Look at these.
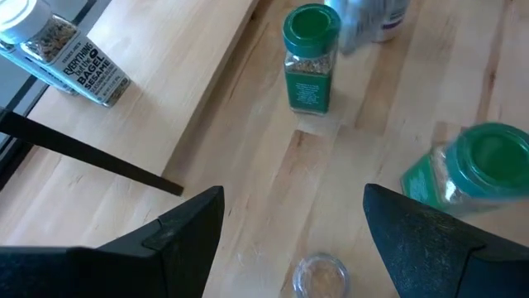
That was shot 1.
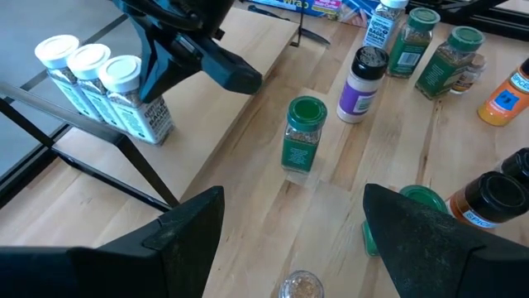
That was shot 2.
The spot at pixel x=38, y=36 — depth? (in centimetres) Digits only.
191.5

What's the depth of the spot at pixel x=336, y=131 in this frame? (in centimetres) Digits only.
41.9

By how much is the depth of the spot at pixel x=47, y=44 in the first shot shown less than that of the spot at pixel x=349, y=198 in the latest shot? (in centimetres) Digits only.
14.4

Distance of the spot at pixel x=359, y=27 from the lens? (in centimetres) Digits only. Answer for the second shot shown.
57.6

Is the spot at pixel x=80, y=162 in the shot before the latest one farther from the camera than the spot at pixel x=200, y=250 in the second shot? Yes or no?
Yes

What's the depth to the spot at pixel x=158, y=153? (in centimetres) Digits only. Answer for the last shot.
34.2

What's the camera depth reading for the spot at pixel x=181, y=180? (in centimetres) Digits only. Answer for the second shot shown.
32.1

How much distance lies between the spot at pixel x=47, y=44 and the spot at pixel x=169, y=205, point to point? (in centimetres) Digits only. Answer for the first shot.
17.6

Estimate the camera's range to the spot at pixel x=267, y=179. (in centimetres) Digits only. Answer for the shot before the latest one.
27.6

